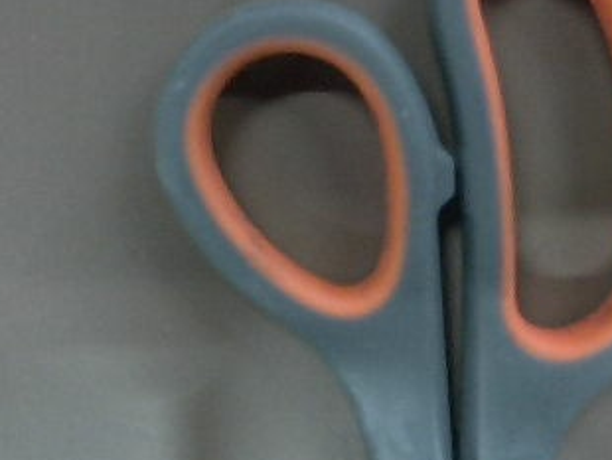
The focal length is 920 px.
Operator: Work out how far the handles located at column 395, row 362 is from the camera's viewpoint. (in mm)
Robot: 145
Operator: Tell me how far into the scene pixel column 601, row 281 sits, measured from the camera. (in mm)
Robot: 148
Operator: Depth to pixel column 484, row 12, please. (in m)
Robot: 0.139
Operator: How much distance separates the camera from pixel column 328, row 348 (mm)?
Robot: 145
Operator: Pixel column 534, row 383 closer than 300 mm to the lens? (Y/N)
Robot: Y.
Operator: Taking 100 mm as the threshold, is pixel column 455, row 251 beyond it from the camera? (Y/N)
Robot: Y.
